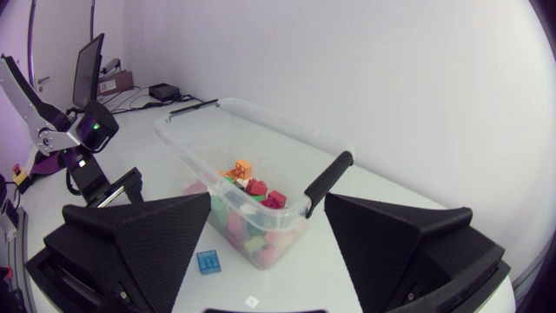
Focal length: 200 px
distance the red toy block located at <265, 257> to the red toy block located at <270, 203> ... 12.1 centimeters.
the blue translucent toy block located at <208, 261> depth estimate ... 25.0 centimeters.
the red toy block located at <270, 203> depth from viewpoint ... 34.2 centimeters.
